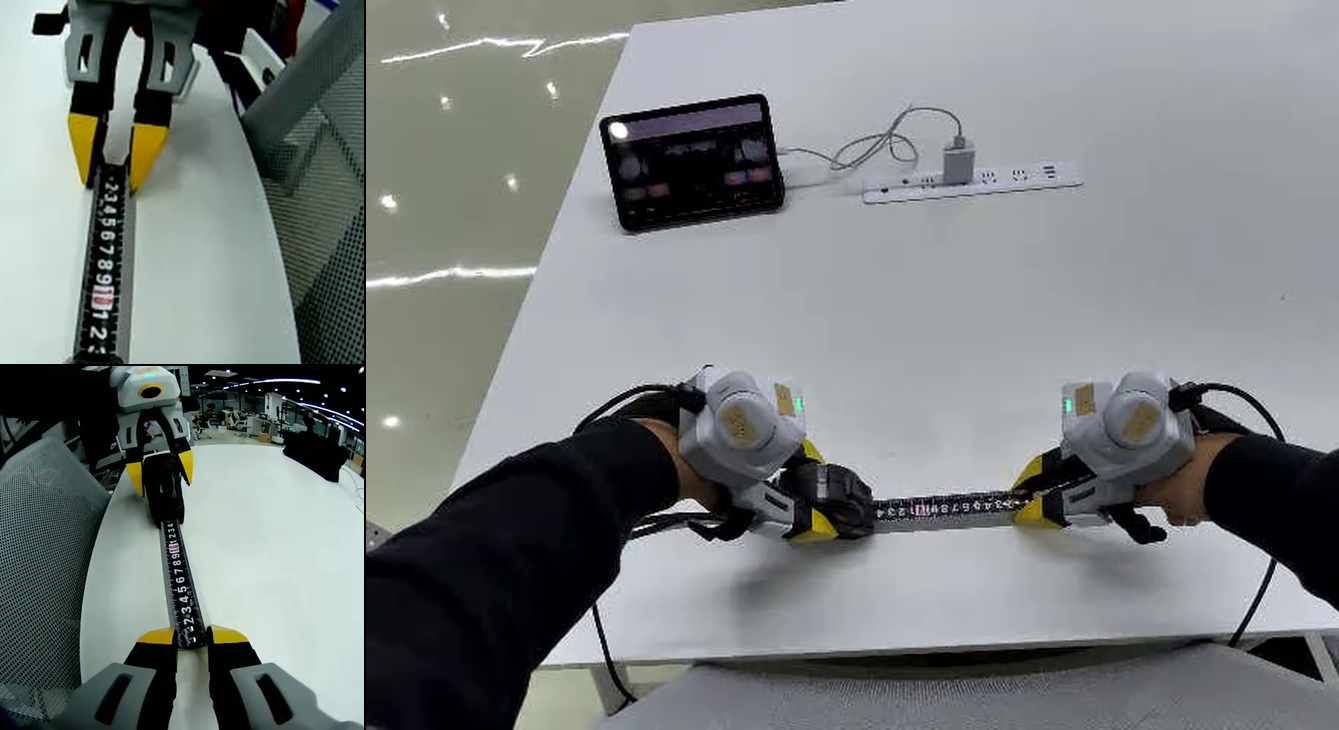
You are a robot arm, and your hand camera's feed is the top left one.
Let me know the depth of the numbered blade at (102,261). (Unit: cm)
From the viewpoint of this photo, the numbered blade at (102,261) is 19.8 cm away.
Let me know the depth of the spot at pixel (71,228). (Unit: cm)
From the viewpoint of this photo, the spot at pixel (71,228) is 21.7 cm away.
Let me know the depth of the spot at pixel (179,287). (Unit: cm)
From the viewpoint of this photo, the spot at pixel (179,287) is 20.3 cm away.
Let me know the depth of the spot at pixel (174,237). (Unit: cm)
From the viewpoint of this photo, the spot at pixel (174,237) is 23.0 cm away.
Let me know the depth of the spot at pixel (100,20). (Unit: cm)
From the viewpoint of this photo, the spot at pixel (100,20) is 23.3 cm away.
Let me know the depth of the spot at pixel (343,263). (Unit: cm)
From the viewpoint of this photo, the spot at pixel (343,263) is 22.9 cm away.
